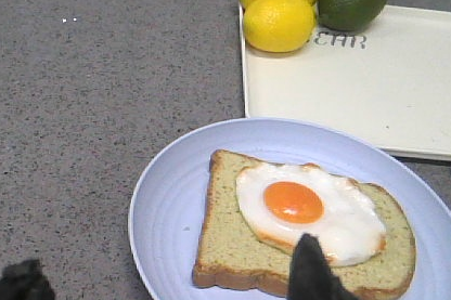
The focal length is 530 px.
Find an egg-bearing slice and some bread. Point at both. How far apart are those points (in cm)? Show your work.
Egg-bearing slice: pixel (287, 200), depth ≈ 35.5 cm
Bread: pixel (232, 260), depth ≈ 33.1 cm
Offset across the image ≈ 5.3 cm
Depth offset = 35.5 - 33.1 = 2.4 cm
Straight-line distance = √(offset across the image² + depth offset²) = √(5.3² + 2.4²) = 5.8 cm
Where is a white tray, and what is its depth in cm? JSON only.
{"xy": [430, 83], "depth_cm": 54.0}
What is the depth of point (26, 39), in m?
0.537
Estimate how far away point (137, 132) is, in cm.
44.8
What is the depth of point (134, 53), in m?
0.537
